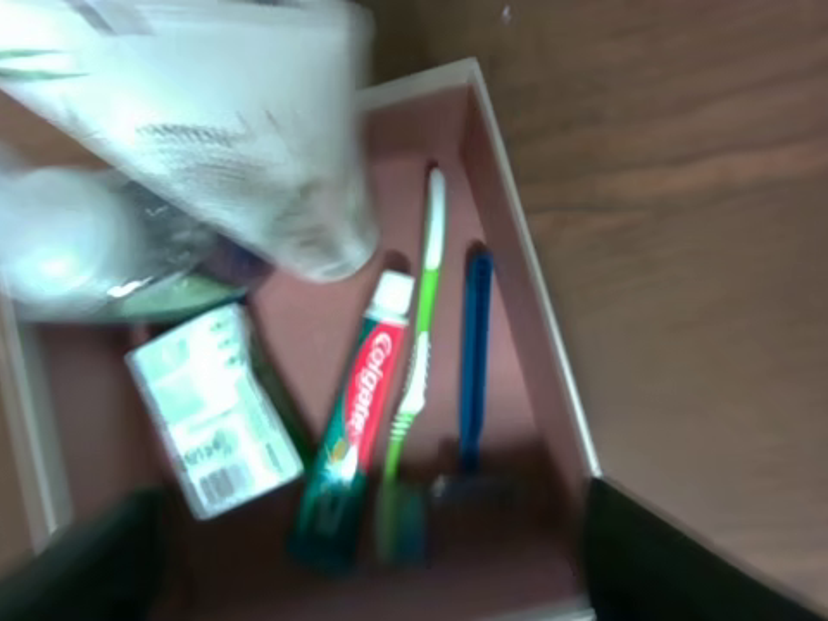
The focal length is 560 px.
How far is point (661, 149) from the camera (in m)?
0.268
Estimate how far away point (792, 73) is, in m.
0.262
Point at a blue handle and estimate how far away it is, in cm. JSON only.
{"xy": [480, 269], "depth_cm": 27.2}
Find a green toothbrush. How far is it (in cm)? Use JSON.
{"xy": [399, 508], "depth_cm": 26.7}
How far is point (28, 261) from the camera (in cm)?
15.5
